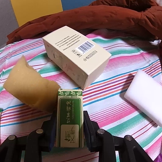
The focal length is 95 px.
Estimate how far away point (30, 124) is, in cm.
12.8
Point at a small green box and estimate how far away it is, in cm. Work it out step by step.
Pixel: (70, 119)
Edge pixels: (56, 117), (83, 118)
Size in the image = √((83 - 56)² + (118 - 117)²) = 27 px
Actual size ≈ 3.0 cm
Distance = focal length × actual size / size in the image = 95 × 3.0 / 27 = 10.6 cm
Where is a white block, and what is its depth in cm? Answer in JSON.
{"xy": [149, 102], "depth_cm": 10.2}
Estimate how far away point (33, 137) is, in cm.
6.6
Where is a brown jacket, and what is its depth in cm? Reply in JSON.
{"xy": [116, 18], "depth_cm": 13.4}
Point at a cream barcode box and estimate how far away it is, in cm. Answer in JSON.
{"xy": [76, 55], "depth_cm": 11.4}
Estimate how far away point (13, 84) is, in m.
0.104
